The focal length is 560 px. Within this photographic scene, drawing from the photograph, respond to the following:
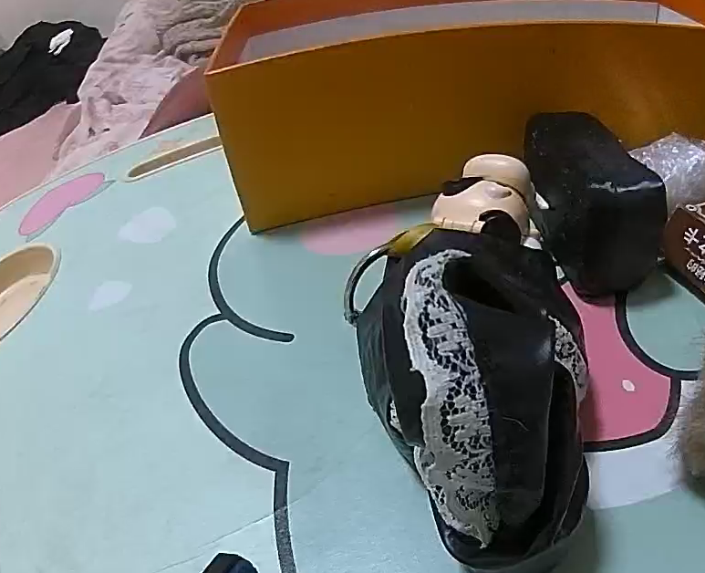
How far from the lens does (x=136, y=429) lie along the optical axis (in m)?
0.160

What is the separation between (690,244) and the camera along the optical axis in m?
0.156

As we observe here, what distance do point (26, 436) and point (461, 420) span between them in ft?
0.511

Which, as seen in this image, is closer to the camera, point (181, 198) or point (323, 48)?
point (323, 48)

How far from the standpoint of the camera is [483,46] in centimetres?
17.8

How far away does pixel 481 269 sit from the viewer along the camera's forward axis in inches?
4.55

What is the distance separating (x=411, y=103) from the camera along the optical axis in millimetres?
192

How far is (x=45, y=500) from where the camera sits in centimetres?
14.7

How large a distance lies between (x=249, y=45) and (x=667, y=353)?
0.255m

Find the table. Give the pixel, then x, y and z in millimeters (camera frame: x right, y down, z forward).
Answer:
(42,475), at (-103, 52, 154)

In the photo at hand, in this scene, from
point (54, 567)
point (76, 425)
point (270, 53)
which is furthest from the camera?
point (270, 53)

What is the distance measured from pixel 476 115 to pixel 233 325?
0.368 feet

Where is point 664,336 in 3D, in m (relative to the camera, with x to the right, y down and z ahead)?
(0.092, 0.012, 0.149)

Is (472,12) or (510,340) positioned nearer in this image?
(510,340)

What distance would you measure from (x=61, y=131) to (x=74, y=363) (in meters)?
0.912

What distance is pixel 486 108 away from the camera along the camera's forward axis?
195mm

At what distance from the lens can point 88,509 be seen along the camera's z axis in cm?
14.2

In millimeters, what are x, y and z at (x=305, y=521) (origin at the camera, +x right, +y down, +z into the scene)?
(-13, 56, 128)
